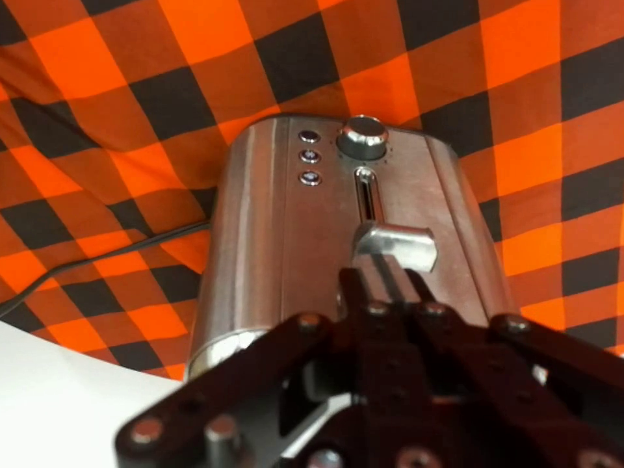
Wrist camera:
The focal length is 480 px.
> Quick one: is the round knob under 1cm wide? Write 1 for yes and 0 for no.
0
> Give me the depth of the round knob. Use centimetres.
Approximately 24.2cm
